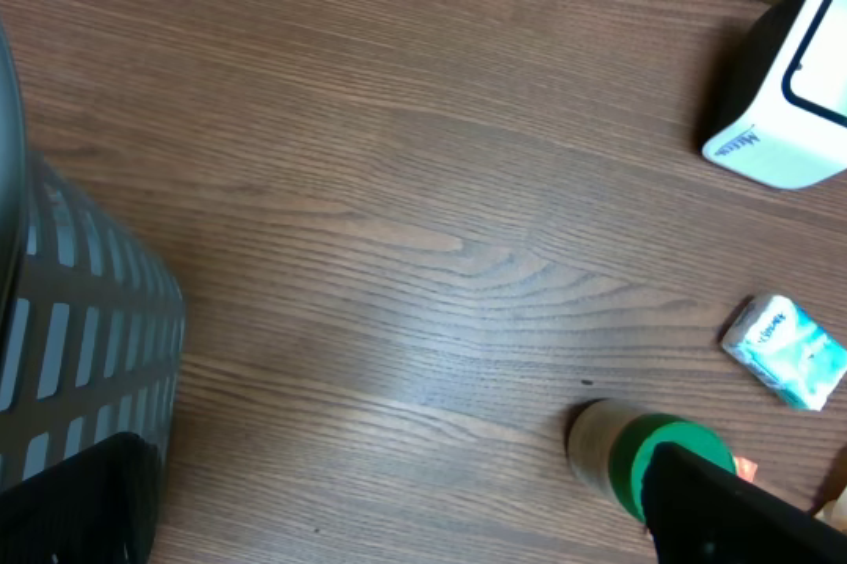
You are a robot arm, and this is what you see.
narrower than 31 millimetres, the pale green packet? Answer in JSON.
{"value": false}
